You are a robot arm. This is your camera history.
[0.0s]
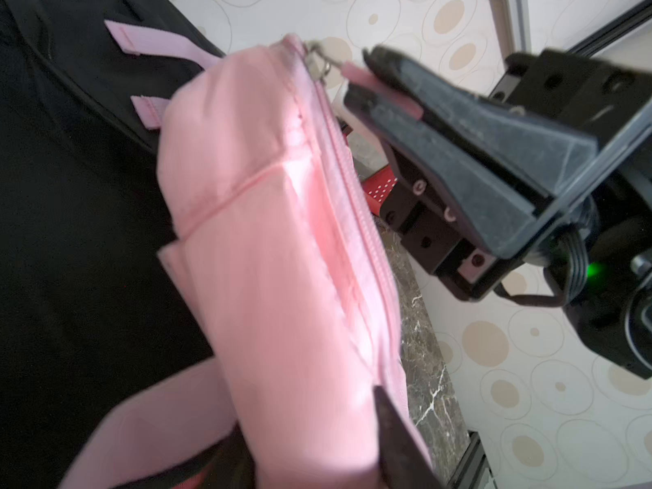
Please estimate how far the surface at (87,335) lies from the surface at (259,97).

143 mm

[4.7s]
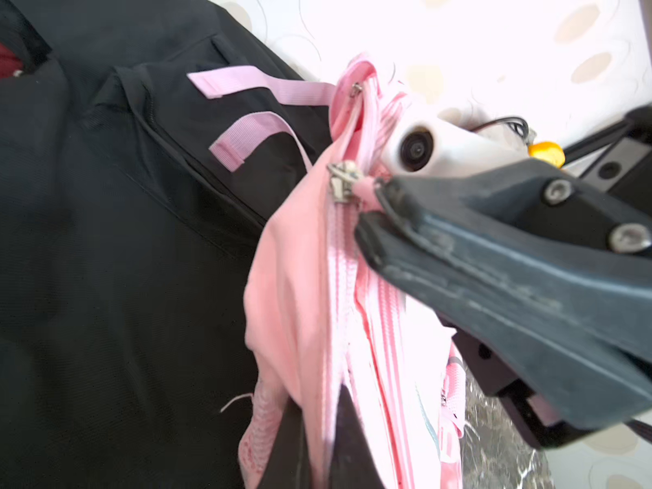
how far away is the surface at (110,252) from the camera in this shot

154 mm

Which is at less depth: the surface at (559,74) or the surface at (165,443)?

The surface at (165,443)

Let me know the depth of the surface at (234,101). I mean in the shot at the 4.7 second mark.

260 mm

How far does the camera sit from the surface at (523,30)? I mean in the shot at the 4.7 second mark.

463 mm

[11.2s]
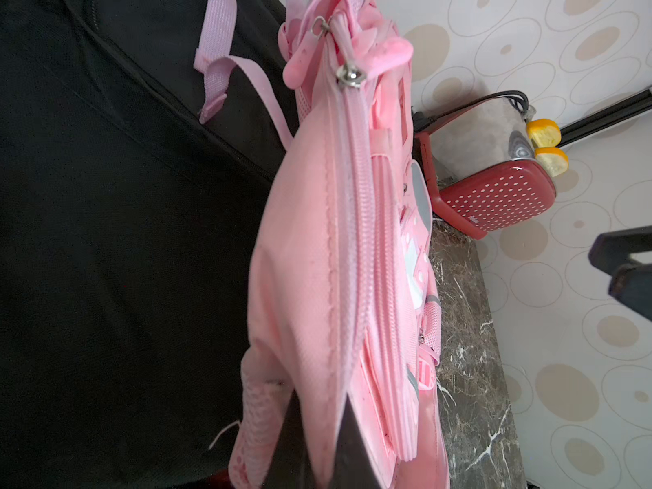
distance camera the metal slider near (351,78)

93 mm

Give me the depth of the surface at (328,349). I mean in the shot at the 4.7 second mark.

71 mm

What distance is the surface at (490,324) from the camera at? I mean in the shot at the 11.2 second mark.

672 mm

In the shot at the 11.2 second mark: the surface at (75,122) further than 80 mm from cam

Yep

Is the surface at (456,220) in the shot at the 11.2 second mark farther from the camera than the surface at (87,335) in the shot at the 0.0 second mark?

Yep

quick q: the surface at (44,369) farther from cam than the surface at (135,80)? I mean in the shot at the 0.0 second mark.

Nope

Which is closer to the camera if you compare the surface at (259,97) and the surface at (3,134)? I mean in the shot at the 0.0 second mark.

The surface at (259,97)

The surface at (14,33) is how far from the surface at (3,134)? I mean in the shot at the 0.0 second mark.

67 mm

